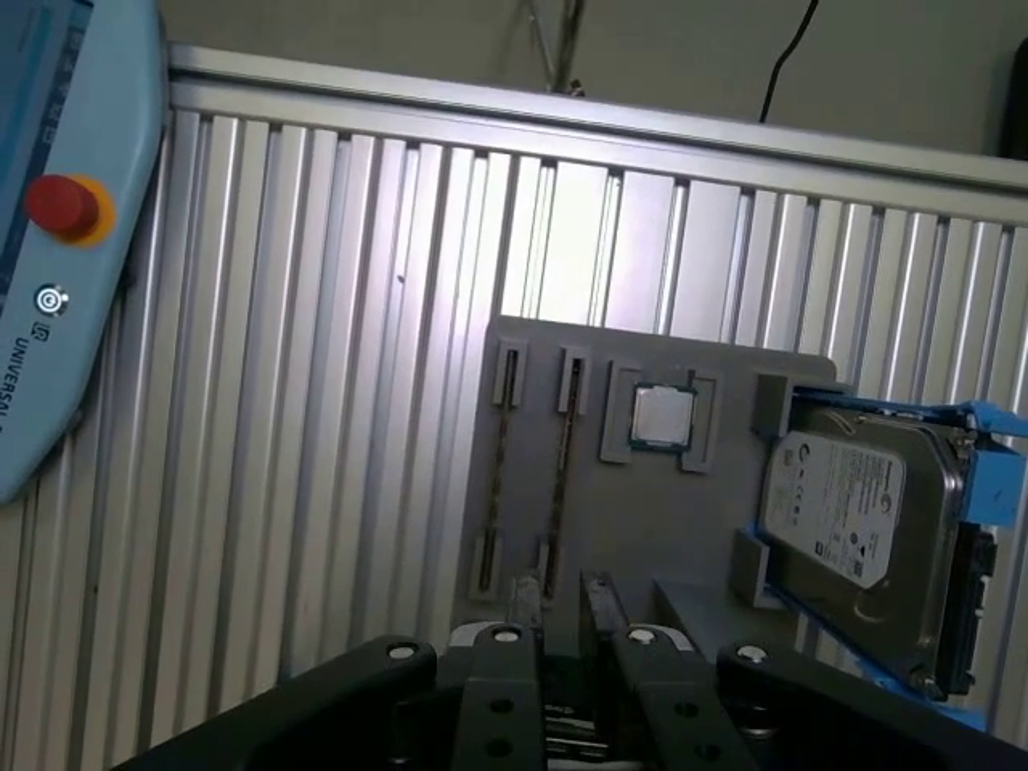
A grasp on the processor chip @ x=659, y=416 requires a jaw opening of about 3.3 cm.
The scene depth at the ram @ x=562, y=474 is 36.5 cm.
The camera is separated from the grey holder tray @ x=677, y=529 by 37.1 cm.
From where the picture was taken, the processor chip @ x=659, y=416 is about 35.6 cm away.
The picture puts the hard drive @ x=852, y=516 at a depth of 28.0 cm.
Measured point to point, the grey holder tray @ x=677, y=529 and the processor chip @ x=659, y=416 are 7.0 cm apart.
